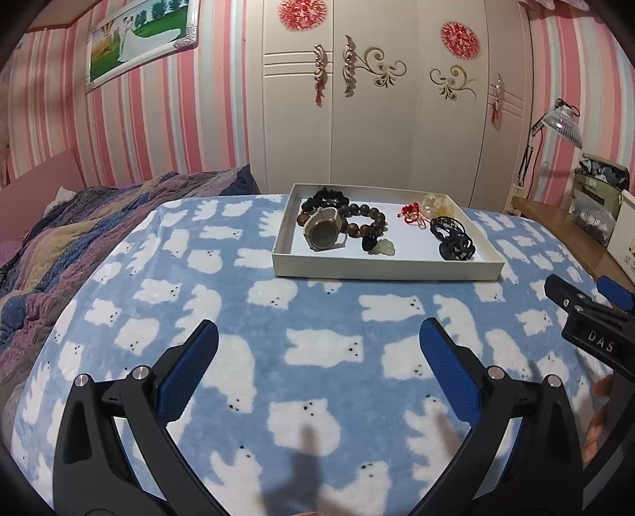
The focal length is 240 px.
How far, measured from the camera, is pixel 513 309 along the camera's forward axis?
250mm

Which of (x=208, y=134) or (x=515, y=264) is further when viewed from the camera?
(x=208, y=134)

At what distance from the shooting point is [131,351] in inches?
7.50

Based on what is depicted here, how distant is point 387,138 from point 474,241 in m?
0.852

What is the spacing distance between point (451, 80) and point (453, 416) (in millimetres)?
1294

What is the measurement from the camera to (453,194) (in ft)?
3.805

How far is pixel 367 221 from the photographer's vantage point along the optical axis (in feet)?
1.383

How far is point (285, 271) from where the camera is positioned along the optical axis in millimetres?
297

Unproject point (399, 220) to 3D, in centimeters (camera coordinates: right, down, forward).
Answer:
(15.1, -6.1, 43.0)

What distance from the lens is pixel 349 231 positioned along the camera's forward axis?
0.373 m

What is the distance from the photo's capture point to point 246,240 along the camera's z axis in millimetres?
364

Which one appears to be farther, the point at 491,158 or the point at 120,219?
the point at 491,158

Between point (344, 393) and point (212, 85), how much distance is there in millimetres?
1902

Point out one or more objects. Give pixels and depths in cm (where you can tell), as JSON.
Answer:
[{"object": "red cord knot", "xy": [411, 210]}, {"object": "blue bear-print blanket", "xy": [326, 318], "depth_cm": 25.3}, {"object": "shallow white tray", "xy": [381, 269], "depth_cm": 28.9}, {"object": "striped purple quilt", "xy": [79, 230]}, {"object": "watch", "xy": [324, 233], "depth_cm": 33.7}, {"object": "pale green pendant", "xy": [383, 247], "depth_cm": 34.3}]

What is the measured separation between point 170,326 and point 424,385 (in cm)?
26.5

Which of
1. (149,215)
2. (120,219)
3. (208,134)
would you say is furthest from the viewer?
(208,134)

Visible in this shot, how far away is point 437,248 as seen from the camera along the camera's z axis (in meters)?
0.362

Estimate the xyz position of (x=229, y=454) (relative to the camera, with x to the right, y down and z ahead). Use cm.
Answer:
(-6.7, 15.4, 13.1)
